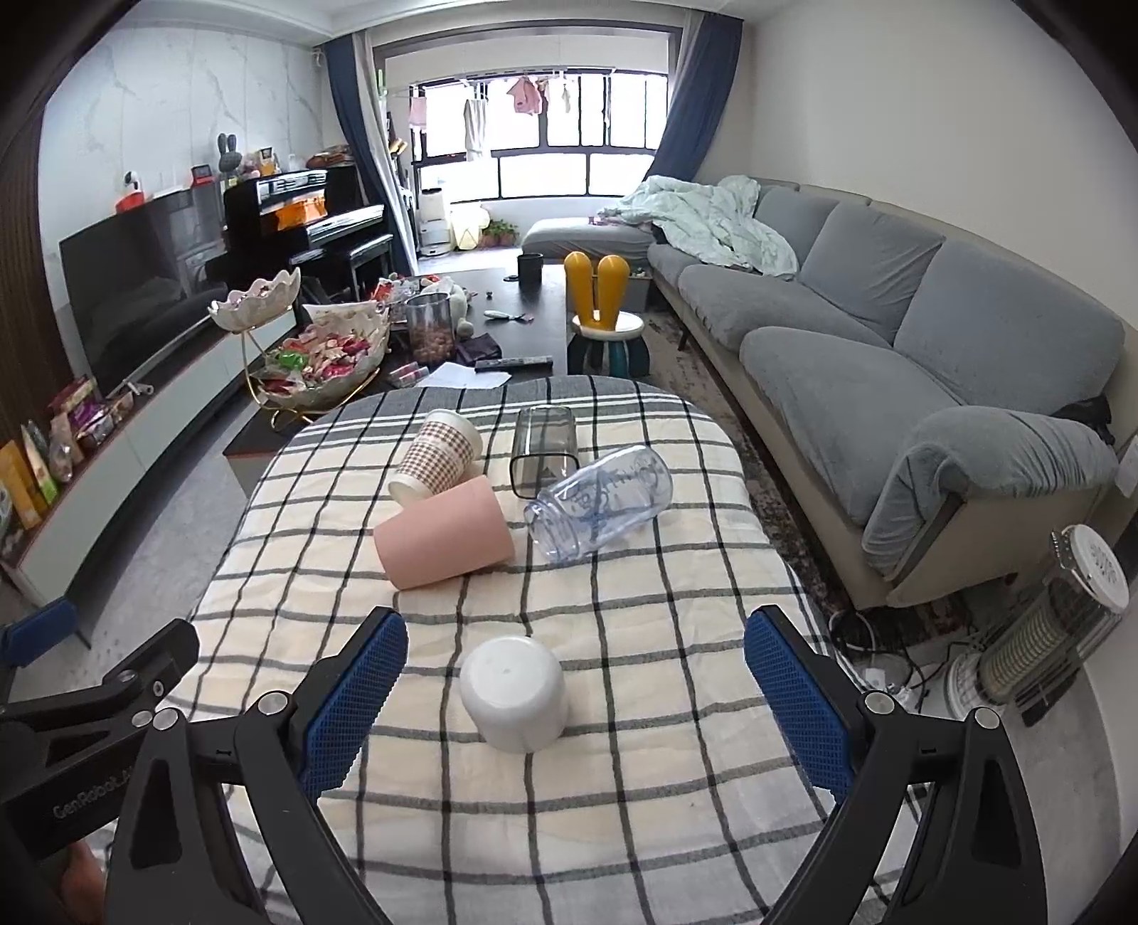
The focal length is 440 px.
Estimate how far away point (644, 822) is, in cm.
21.9
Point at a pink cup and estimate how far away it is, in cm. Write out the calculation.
Position in the image: (448, 534)
Edge pixels: (427, 498), (455, 575)
Size in the image = √((455 - 427)² + (575 - 498)²) = 82 px
Actual size ≈ 6.7 cm
Distance from the camera = focal length · actual size / size in the image = 440 · 6.7 / 82 = 36.0 cm
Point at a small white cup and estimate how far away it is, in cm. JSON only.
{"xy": [511, 682], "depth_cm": 23.5}
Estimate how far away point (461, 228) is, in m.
4.041
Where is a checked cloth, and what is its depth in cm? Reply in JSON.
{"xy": [669, 807], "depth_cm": 22.6}
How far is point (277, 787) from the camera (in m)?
0.043
